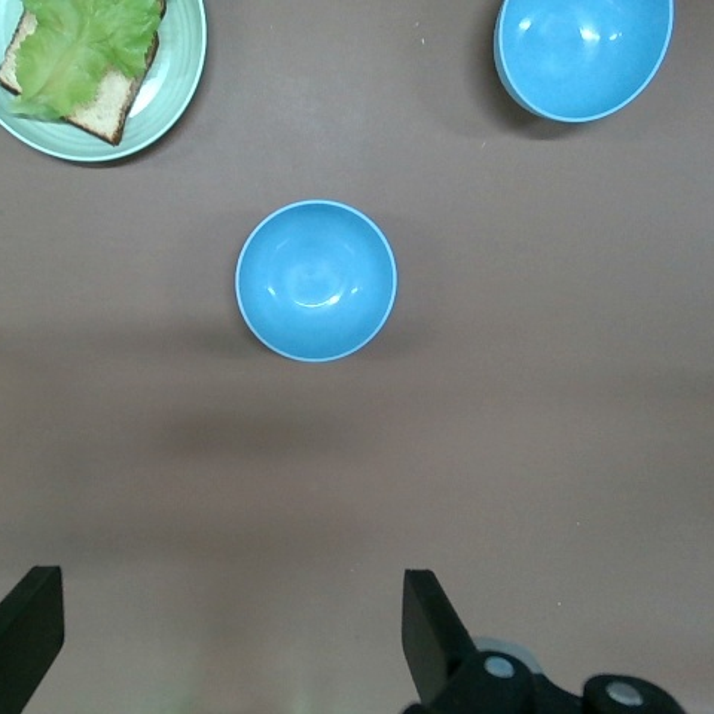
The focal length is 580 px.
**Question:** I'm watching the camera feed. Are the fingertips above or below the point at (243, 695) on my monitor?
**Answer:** above

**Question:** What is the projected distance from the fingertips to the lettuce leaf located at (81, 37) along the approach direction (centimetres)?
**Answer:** 30.8

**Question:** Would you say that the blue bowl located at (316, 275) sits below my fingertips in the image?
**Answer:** no

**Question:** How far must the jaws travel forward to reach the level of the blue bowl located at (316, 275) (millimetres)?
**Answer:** 359

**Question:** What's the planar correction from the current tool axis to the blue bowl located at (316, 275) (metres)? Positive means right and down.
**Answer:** [0.048, -0.109]

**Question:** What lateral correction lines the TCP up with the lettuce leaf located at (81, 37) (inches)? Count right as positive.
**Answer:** -5.5

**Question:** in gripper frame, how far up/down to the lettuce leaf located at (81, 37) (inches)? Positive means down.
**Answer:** -11.4

